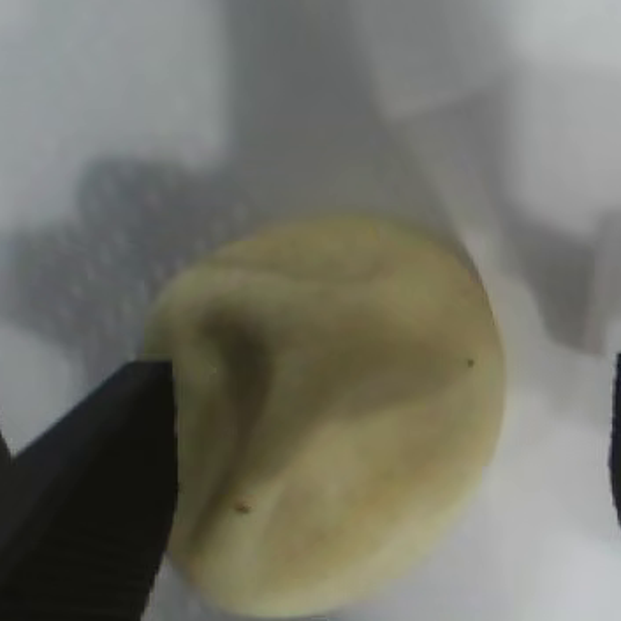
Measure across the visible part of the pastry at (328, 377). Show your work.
Actual size ≈ 5.8 cm
Edges: (311, 221), (353, 600)
Size in the image = √((353 − 311)² + (600 − 221)²) = 381 px
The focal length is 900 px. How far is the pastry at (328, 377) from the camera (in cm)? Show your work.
Depth = focal length × actual size ÷ size in the image = 900 × 5.8 ÷ 381 = 13.7 cm
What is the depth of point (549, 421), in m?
0.16
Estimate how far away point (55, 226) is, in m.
0.19
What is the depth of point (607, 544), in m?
0.16
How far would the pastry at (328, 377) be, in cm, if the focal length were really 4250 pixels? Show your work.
Depth = focal length × actual size ÷ size in the image = 4250 × 5.8 ÷ 381 = 64.7 cm
